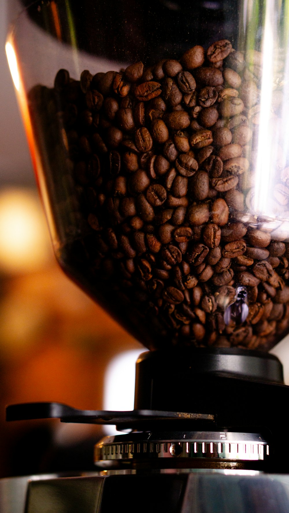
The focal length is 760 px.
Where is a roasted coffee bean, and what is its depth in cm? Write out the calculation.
Pixel: (208, 76)
Edges: (193, 73), (223, 80)
Span in pixels = √((223 − 193)² + (80 − 73)²) = 31 px
Real span ≈ 1.1 cm
Depth = focal length × real span ÷ span in pixels = 760 × 1.1 ÷ 31 = 27.0 cm
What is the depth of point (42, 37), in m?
0.33
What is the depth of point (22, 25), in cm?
34.1
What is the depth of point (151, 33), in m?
0.30
